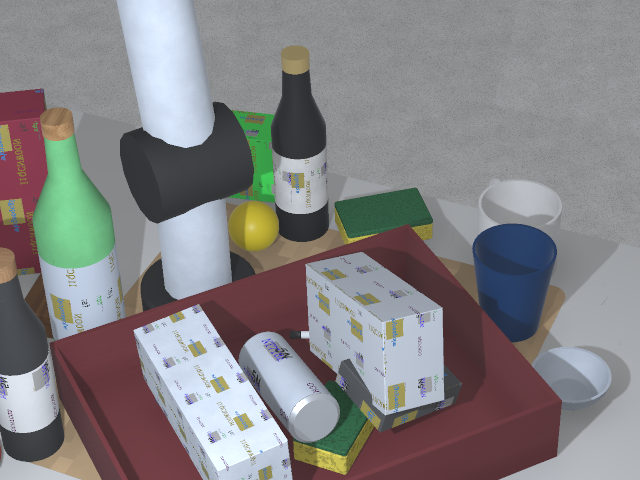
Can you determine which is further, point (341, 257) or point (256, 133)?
point (256, 133)

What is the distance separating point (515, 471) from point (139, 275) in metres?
0.490

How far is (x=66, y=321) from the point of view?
1593 mm

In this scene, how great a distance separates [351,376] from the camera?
5.053ft

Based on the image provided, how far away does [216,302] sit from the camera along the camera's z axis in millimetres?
1639

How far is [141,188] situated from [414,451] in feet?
1.224

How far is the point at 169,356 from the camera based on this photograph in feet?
4.961

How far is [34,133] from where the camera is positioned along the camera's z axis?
166.2 cm

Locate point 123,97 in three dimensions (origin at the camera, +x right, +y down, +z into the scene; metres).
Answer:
(-0.427, -0.310, 3.490)

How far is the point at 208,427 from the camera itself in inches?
56.85

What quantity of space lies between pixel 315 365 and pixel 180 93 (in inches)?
12.49

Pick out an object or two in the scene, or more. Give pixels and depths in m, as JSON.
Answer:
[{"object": "bowl", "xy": [574, 375], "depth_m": 1.618}, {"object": "bottle", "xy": [74, 237], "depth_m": 1.524}]

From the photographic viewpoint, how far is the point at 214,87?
3.510 meters

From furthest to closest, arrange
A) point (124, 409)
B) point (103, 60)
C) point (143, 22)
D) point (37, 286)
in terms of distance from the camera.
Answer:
point (103, 60)
point (37, 286)
point (124, 409)
point (143, 22)

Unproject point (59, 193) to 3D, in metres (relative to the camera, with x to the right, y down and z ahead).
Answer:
(-0.245, -0.044, 1.512)

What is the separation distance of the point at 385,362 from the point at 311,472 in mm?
137

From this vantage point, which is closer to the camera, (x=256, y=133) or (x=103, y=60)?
(x=256, y=133)

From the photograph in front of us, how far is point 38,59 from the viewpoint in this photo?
3.619 metres
